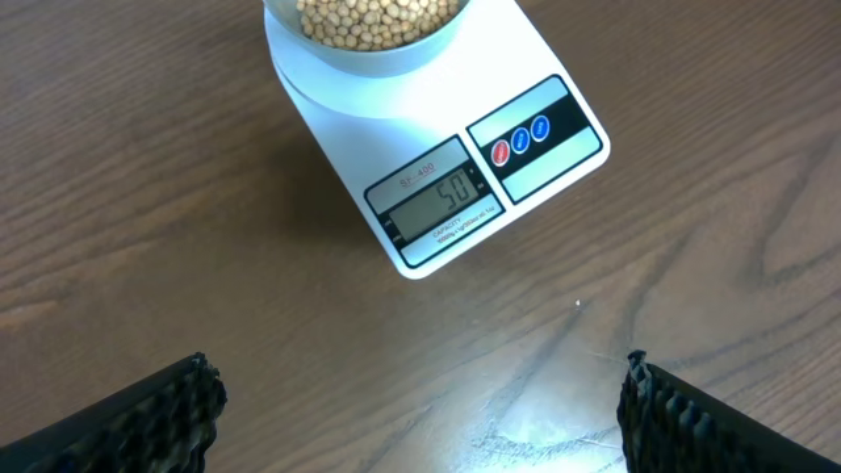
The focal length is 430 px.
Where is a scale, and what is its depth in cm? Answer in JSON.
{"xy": [456, 139], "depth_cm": 25.6}
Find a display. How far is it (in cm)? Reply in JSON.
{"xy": [444, 197], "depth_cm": 25.5}
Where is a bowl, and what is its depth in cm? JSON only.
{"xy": [389, 63], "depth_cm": 22.0}
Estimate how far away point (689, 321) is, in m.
0.258
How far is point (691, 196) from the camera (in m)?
0.269
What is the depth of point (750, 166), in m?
0.271
